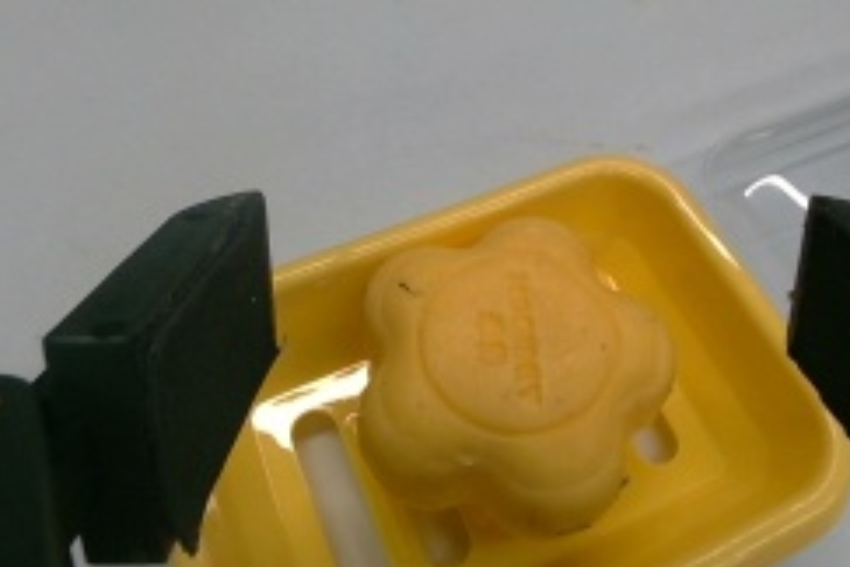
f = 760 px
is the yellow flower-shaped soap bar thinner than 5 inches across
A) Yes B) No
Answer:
A
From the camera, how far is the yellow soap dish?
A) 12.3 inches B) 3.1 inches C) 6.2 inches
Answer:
C
